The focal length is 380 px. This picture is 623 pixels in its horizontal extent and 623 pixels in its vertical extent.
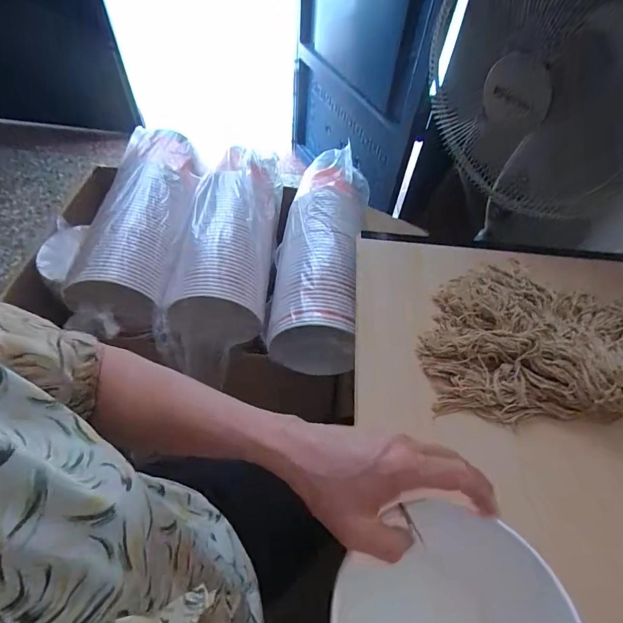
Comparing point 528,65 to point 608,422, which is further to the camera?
point 528,65

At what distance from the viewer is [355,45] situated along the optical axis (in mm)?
1859

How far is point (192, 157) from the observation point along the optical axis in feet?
2.92

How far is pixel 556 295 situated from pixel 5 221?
198.7 centimetres

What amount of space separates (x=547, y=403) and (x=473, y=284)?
0.647ft

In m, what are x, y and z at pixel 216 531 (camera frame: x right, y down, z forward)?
(-0.112, 0.259, 0.453)

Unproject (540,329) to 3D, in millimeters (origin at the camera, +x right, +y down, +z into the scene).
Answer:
(314, 25, 528)

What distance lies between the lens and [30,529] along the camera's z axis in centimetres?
17.7

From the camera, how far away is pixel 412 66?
43.35 inches

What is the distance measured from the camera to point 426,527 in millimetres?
323

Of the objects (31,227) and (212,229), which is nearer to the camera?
(212,229)

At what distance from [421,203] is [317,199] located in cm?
78.1

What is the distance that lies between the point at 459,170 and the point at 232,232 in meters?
0.97

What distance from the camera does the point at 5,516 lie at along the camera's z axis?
0.561 ft

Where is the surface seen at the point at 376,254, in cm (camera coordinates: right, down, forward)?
(10.9, -9.7, 65.0)

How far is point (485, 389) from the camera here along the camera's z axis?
1.618ft

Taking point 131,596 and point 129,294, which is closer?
point 131,596

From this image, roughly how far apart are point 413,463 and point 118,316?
0.59 m

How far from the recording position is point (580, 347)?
50.0 cm

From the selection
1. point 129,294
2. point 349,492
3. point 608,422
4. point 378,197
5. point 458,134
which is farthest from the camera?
point 378,197

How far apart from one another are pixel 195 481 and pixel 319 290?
334 millimetres

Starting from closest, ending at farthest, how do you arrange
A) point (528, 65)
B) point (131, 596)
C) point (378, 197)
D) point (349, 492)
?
point (131, 596) → point (349, 492) → point (528, 65) → point (378, 197)

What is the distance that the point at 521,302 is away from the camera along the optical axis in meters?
0.57
